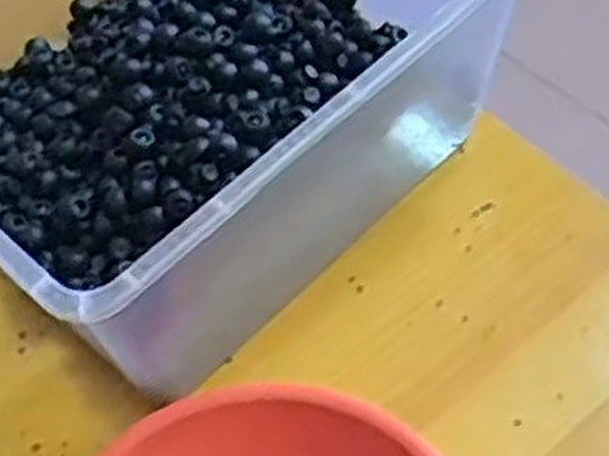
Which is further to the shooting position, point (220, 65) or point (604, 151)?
point (604, 151)

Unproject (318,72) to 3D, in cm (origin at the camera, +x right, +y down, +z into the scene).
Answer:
(0.8, -8.5, 54.6)

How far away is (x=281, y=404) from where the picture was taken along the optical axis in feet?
1.485

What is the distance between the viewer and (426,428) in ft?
1.528

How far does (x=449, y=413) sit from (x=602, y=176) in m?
0.789

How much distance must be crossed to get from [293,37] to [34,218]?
17.2 cm

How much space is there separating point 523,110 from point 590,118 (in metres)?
0.081

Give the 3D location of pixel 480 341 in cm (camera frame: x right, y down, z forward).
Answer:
(8.9, 5.7, 49.5)

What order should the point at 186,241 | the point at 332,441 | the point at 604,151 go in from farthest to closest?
the point at 604,151
the point at 332,441
the point at 186,241

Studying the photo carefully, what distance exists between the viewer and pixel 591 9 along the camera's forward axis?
214.8 cm

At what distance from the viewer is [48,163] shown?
537 mm

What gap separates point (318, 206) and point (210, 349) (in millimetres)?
94

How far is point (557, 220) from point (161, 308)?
0.220 m

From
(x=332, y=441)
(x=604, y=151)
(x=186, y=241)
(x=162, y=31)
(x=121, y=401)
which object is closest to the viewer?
(x=186, y=241)

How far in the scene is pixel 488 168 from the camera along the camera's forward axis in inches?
21.87

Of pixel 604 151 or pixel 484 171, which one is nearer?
pixel 484 171

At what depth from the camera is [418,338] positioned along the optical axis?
49.8cm

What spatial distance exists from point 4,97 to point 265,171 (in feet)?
0.867

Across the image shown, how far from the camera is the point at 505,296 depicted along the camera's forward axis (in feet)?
1.669

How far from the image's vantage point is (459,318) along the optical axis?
0.503m

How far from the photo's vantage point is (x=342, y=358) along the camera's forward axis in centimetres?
49.3

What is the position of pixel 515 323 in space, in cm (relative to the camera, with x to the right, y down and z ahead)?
(10.8, 4.8, 49.9)

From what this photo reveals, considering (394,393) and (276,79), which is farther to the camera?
(276,79)
